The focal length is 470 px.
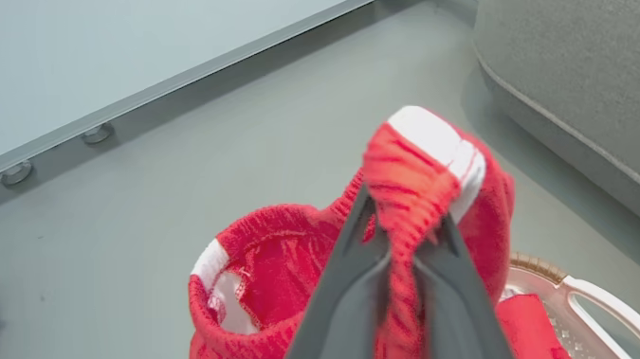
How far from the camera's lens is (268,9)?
58.7cm

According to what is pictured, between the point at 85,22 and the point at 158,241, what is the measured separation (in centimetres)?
23.7

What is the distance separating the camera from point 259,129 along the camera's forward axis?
62.1 centimetres

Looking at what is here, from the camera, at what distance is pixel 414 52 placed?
2.224 feet

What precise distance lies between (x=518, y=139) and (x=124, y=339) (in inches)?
19.46

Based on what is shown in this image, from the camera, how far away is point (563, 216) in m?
0.50

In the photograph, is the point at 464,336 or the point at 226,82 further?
the point at 226,82

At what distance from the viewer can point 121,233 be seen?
1.814 ft

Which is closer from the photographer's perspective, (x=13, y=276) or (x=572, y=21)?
(x=572, y=21)

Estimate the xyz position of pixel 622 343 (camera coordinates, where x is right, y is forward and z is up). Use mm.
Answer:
(295, 419, -162)

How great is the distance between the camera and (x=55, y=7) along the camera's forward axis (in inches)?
18.01

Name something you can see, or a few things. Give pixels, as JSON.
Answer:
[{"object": "plain garment", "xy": [254, 288]}]

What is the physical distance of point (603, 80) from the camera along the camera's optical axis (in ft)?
1.20

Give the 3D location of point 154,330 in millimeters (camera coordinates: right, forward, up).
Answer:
(-160, 484, -147)

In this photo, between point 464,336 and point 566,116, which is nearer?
point 464,336

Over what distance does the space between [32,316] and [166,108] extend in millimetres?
293

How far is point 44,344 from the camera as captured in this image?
489mm

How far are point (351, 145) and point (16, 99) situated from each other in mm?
356
